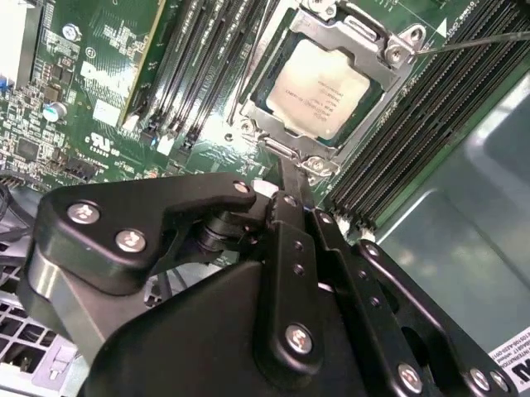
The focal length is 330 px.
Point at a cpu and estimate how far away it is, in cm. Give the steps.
Position in the image: (319, 90)
Opposite edges: (292, 129), (341, 53)
Span in the image = √((341 − 292)² + (129 − 53)²) = 90 px
True span ≈ 4.5 cm
Depth = focal length × true span ÷ span in the image = 330 × 4.5 ÷ 90 = 16.5 cm
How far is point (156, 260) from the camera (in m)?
0.07
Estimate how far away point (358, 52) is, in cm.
16.0
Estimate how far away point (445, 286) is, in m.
0.16
